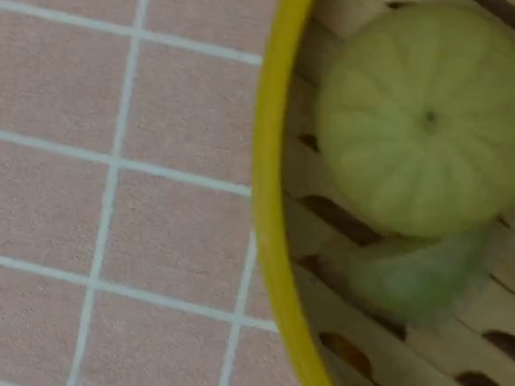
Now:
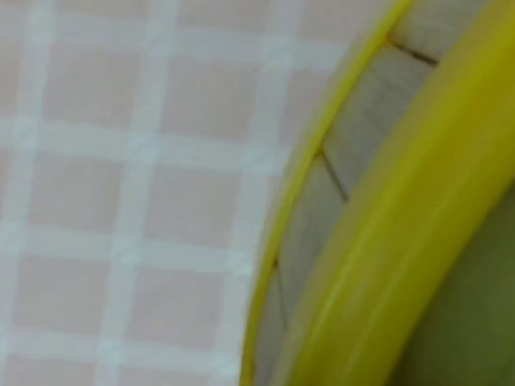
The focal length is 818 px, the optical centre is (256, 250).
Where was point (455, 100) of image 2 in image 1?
moved
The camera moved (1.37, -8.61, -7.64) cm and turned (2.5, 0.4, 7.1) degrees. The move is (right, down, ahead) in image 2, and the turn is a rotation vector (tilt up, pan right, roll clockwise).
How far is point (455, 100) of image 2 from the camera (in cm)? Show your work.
In image 1: it moved, so can't triangulate
Depth: about 7.5 cm
